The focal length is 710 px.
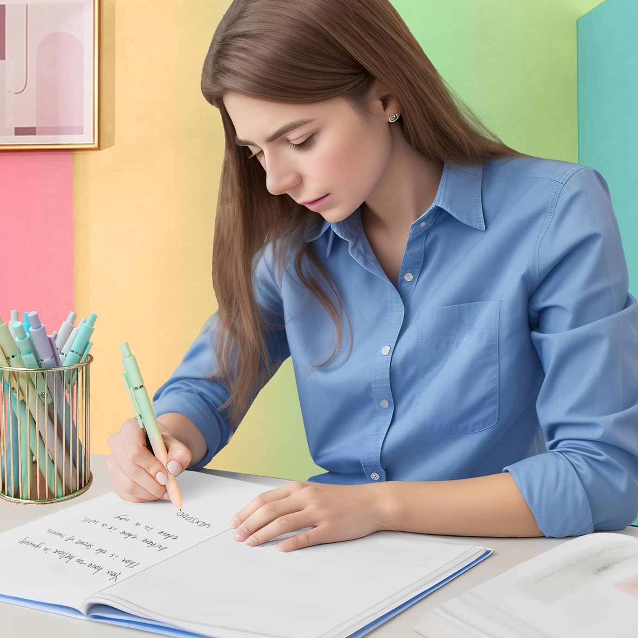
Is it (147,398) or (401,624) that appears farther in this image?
(147,398)

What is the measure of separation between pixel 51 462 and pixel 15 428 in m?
0.06

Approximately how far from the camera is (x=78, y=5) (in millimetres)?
2173

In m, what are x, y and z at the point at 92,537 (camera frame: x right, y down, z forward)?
(-0.23, 0.22, 0.72)

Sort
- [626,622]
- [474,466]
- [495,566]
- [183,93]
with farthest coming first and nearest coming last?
1. [183,93]
2. [474,466]
3. [495,566]
4. [626,622]

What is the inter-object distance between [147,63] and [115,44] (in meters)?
0.12

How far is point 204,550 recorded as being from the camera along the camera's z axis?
68 centimetres

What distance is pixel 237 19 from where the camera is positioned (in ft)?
3.06

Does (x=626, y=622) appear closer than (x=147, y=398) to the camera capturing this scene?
Yes

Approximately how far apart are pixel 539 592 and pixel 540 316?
1.47 feet

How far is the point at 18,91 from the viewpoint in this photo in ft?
7.23

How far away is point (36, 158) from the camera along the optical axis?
2248mm

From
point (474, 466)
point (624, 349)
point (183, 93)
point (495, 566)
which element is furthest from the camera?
point (183, 93)

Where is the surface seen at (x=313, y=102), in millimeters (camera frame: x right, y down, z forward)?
(-6, -276, 906)

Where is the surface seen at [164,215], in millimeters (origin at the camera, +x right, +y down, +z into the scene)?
(-497, -331, 2277)

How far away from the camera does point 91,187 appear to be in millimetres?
2266

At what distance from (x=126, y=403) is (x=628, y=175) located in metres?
1.65

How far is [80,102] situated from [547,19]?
142cm

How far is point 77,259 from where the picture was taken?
7.57 ft

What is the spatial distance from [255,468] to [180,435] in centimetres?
135

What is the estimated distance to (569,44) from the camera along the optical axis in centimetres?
207

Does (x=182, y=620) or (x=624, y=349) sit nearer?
(x=182, y=620)

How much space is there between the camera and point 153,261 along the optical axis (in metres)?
2.30
